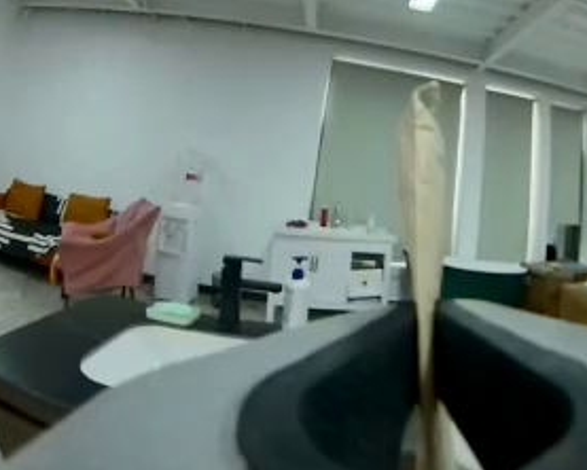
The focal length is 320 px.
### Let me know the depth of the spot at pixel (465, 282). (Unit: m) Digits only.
2.38

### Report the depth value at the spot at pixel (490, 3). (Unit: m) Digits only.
1.81

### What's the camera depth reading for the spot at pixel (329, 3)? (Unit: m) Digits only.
2.47

